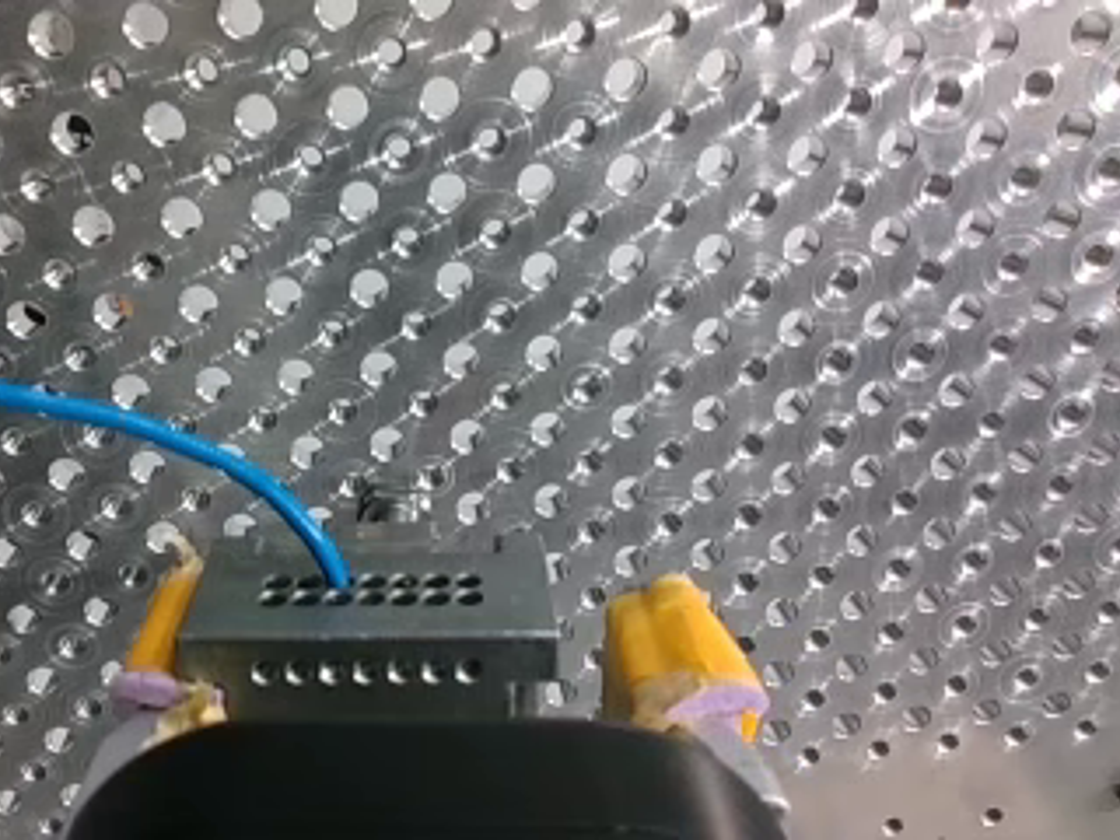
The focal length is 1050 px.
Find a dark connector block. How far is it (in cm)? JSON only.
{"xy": [372, 642], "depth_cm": 12.7}
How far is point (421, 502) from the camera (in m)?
0.267
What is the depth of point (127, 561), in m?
0.273
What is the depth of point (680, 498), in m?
0.269
